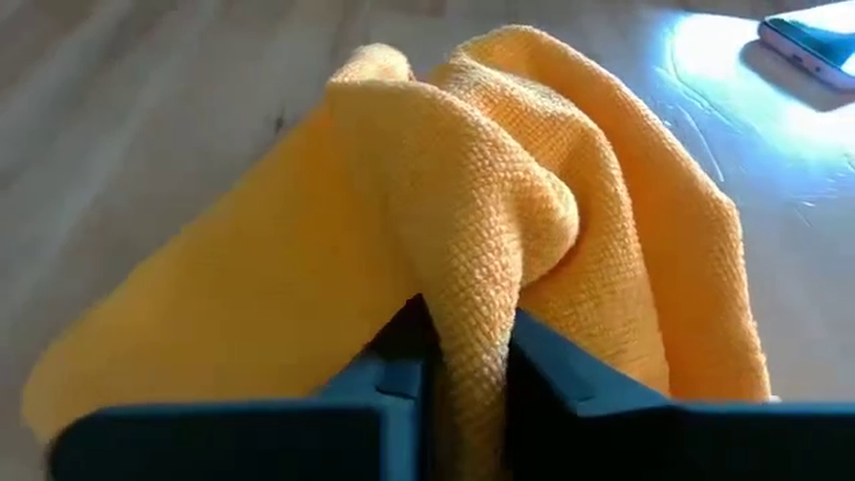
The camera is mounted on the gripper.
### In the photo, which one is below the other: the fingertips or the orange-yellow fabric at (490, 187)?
the fingertips

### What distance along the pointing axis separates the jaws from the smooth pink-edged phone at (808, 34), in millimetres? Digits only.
199

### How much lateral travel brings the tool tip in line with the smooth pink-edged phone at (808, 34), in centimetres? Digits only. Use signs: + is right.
+22.6

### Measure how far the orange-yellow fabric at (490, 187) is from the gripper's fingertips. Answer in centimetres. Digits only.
3.6

